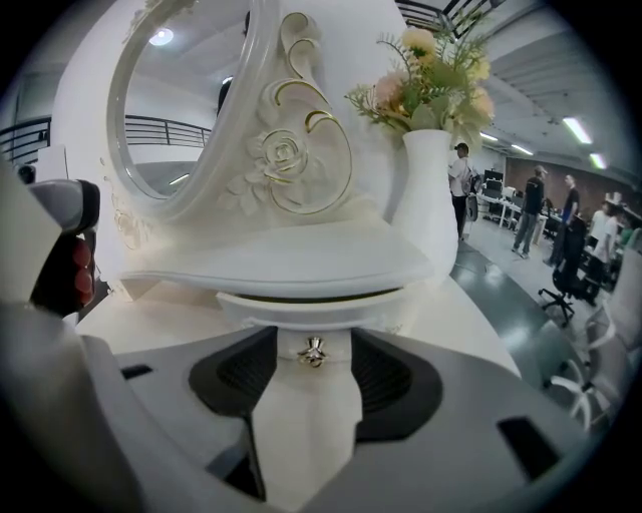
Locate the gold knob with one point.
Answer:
(313, 351)

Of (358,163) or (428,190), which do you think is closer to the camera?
(428,190)

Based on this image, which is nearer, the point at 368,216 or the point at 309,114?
the point at 309,114

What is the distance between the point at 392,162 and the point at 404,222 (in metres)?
0.092

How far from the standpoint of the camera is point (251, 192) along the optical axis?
20.4cm

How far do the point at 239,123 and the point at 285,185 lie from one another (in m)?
0.109

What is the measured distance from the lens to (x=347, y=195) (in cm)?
19.5

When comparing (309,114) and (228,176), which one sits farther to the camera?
(228,176)

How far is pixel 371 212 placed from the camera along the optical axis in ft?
0.686

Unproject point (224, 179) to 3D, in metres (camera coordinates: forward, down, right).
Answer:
(0.194, -0.114, -0.141)

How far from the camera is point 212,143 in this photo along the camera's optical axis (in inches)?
6.27

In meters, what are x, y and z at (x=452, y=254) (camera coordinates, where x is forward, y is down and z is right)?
(0.158, -0.001, 0.174)

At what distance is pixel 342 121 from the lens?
14.9cm

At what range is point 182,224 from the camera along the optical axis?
236 mm

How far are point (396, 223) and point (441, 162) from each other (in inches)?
3.76

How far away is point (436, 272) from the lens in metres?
0.166

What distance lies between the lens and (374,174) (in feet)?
0.622

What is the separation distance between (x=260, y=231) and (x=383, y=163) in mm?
211
